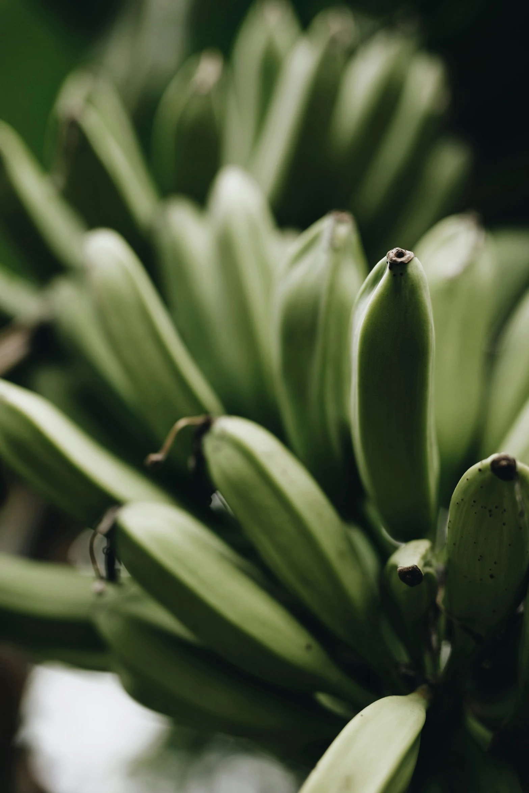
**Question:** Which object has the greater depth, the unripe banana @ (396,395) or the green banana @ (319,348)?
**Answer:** The green banana is further.

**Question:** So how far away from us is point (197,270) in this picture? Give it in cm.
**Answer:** It's 55.8cm away.

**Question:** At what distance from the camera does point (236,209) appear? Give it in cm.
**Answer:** I'd say 53.4cm.

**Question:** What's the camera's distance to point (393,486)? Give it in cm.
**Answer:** The camera is 42.2cm from point (393,486).

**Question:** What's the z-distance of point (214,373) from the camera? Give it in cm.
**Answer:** 52.8cm, roughly.

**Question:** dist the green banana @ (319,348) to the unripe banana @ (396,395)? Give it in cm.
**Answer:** That's roughly 7.1cm.

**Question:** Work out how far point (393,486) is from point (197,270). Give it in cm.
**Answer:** The distance is about 19.5cm.

